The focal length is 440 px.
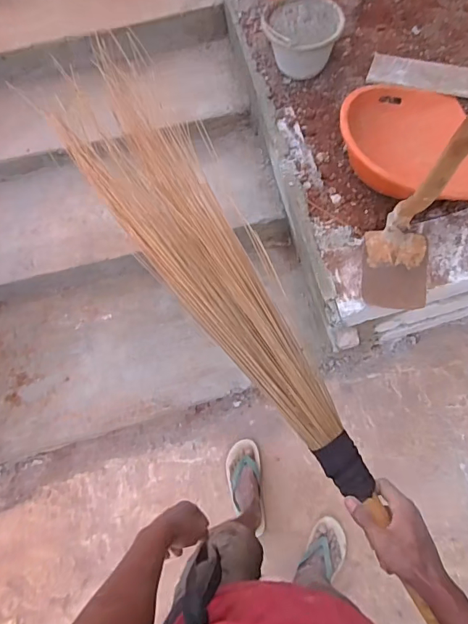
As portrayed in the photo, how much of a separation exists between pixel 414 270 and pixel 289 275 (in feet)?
1.820

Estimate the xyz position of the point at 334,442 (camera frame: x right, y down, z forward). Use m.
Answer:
(0.135, 0.171, 0.583)

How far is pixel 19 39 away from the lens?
171.1 centimetres

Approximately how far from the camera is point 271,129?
137.1 cm

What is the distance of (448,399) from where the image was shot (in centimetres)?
138.8

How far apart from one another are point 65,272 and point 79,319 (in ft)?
0.607

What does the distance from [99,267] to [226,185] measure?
55.0cm

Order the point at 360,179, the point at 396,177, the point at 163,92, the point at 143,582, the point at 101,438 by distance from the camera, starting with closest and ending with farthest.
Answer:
the point at 143,582, the point at 360,179, the point at 396,177, the point at 101,438, the point at 163,92

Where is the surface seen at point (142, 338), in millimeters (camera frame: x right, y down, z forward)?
(-309, 89, 1582)

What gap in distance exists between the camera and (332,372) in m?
1.467

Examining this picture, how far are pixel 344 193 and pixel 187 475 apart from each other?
1.041m

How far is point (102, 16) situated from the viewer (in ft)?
5.557

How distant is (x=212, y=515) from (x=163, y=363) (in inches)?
20.10

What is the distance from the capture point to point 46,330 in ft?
5.584

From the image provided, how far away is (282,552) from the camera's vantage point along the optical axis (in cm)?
137.6

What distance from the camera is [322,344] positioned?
1.496 meters

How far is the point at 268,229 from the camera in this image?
5.233ft

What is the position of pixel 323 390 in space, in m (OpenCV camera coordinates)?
(0.125, 0.106, 0.604)

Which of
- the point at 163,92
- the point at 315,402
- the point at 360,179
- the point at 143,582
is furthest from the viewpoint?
the point at 163,92

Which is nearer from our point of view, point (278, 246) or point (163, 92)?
point (278, 246)

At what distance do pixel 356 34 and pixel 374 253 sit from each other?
0.892 metres

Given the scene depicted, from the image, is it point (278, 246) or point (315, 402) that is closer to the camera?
point (315, 402)

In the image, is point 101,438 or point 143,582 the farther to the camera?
point 101,438
